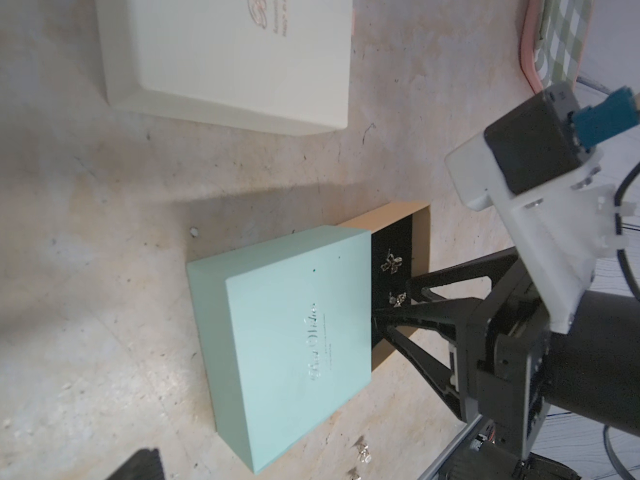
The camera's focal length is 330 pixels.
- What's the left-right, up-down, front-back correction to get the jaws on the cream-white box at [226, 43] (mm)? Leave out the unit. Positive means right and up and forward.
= [-23, 103, 65]
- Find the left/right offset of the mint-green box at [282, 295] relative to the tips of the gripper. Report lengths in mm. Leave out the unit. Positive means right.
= -7
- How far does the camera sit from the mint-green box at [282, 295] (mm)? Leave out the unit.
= 142
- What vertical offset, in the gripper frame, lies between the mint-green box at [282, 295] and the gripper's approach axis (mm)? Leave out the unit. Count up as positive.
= 17
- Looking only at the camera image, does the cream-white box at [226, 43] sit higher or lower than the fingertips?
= higher
